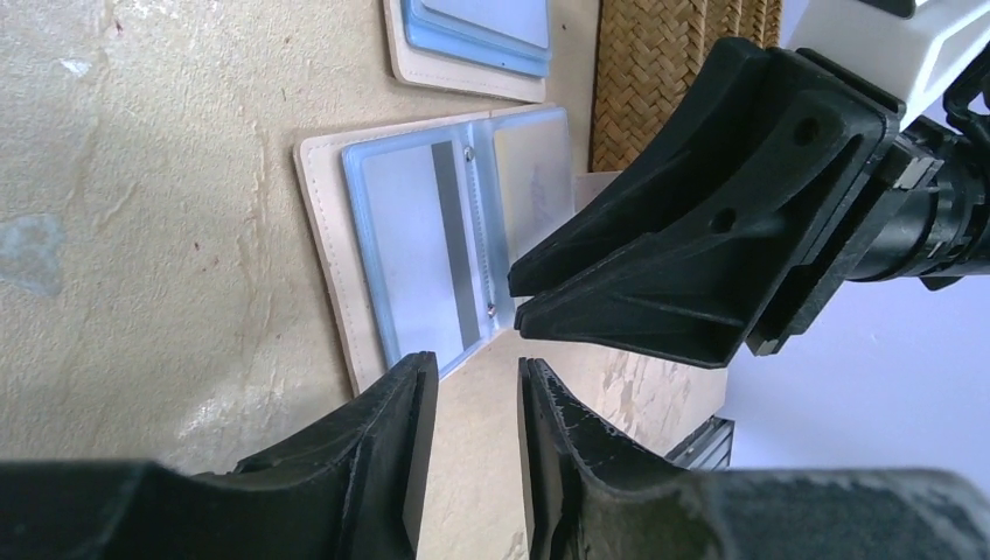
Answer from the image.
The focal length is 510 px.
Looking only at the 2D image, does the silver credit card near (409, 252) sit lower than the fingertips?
no
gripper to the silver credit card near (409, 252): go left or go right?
left
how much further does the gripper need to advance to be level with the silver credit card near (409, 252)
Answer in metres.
0.048
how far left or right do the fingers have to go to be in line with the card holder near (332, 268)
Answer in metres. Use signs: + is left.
0.047
